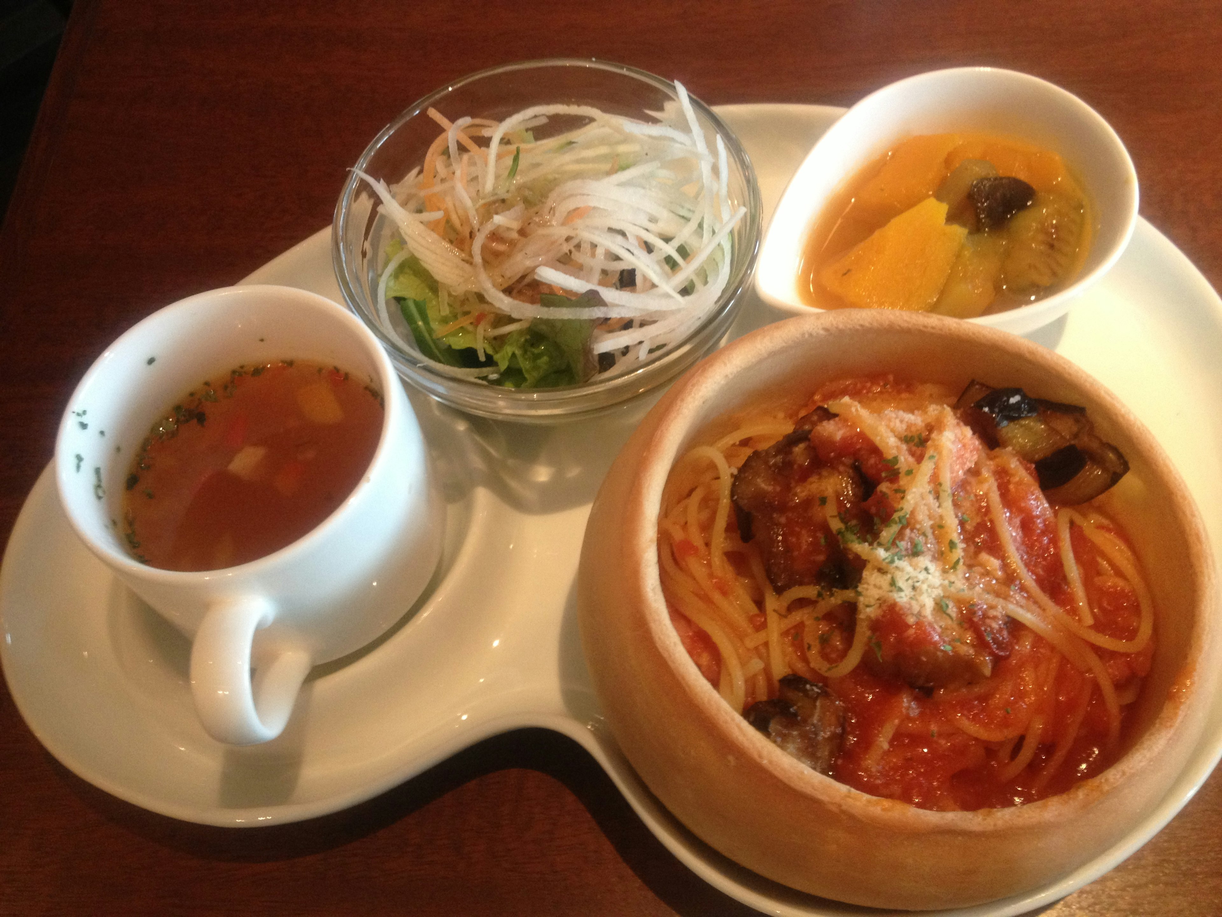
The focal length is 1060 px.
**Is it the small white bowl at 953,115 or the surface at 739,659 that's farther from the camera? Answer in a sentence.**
Comparing the small white bowl at 953,115 with the surface at 739,659, the object at greater depth is the small white bowl at 953,115.

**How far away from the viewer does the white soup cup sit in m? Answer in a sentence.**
The white soup cup appears at a camera distance of 0.221 m.

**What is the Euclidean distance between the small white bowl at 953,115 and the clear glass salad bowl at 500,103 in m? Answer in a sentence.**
The direct distance between the small white bowl at 953,115 and the clear glass salad bowl at 500,103 works out to 0.138 m.

